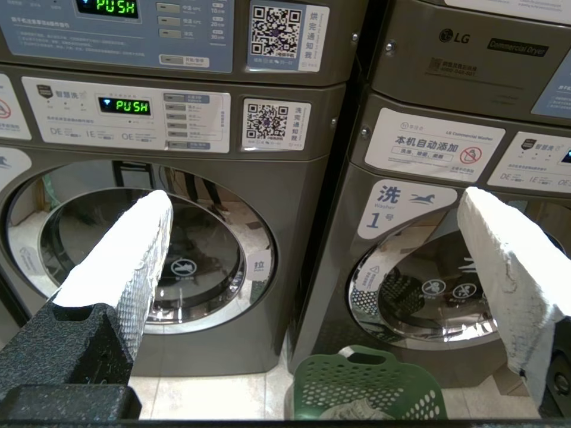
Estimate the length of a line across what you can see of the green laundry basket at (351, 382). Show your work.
Real span ≈ 37.8 cm
Edges: (294, 382), (437, 383)
Span in the image = √((437 - 294)² + (383 - 382)²) = 143 px
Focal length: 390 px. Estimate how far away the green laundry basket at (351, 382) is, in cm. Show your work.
Depth = focal length · real span / span in the image = 390 · 37.8 / 143 = 103.1 cm
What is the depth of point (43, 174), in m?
0.650
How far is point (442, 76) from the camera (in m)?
0.536
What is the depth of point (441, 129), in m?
0.593
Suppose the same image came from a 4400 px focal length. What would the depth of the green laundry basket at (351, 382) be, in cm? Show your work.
Depth = focal length · real span / span in the image = 4400 · 37.8 / 143 = 1163.1 cm
